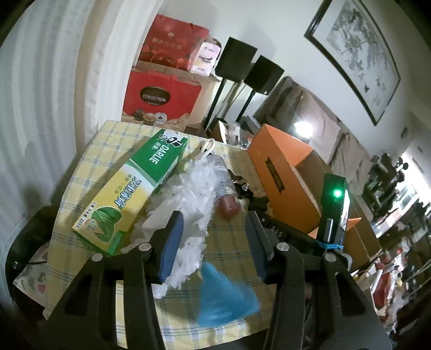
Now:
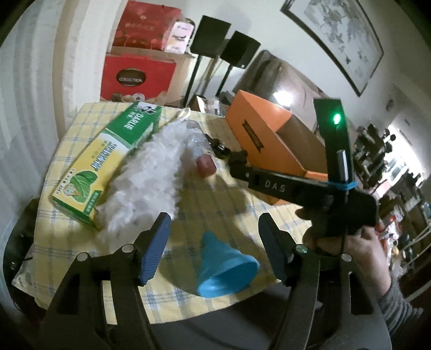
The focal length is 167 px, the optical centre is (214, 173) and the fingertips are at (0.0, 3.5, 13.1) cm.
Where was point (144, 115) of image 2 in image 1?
[169, 148]
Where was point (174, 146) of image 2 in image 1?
[199, 185]
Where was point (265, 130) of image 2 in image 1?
[287, 170]
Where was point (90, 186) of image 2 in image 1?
[114, 225]
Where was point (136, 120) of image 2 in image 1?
[161, 153]
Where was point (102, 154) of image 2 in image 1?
[126, 190]
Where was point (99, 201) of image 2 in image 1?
[123, 243]
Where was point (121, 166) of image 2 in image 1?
[146, 205]
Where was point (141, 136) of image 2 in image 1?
[167, 172]
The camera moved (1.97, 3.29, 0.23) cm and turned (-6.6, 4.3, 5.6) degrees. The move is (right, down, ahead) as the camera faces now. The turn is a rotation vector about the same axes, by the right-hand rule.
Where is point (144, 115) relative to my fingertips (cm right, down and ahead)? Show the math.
Same point in image 1: (169, 148)
Lens distortion: too large to triangulate
Depth by eye ≈ 24.2 cm
Right of the camera ≈ -11.3 cm
Down from the camera ≈ -9.4 cm
Offset = (right, down, depth) − fingertips = (-11.3, -9.4, 24.2) − (0.0, 3.5, 13.1) = (-11.3, -12.9, 11.1) cm
Between the fingers? no
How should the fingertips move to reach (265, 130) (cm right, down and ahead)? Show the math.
Same point in image 1: (287, 170)
Lens distortion: too large to triangulate
Depth by eye ≈ 29.4 cm
Right of the camera ≈ 9.6 cm
Down from the camera ≈ -8.0 cm
Offset = (right, down, depth) − fingertips = (9.6, -8.0, 29.4) − (0.0, 3.5, 13.1) = (9.6, -11.5, 16.3) cm
Between the fingers? no
